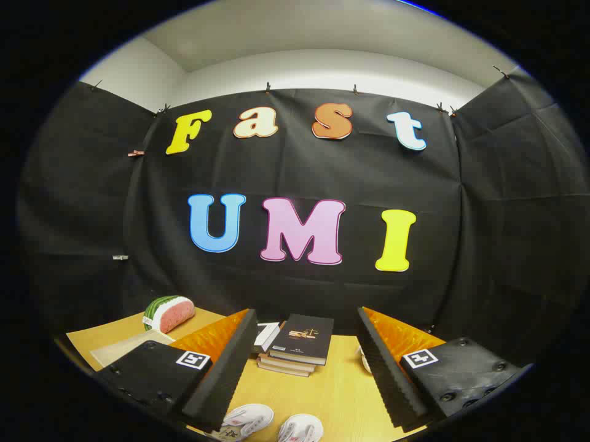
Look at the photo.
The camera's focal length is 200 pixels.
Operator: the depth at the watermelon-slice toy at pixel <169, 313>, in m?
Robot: It's 0.592m away.
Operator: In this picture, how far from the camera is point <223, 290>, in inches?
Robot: Around 34.6in.
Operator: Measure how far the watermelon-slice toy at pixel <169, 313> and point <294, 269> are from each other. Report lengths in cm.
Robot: About 57.7cm, straight-line.
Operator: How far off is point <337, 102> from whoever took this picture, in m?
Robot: The depth is 0.888m.
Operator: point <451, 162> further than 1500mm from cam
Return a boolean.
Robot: false
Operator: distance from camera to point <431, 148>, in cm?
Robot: 79.8cm or so.
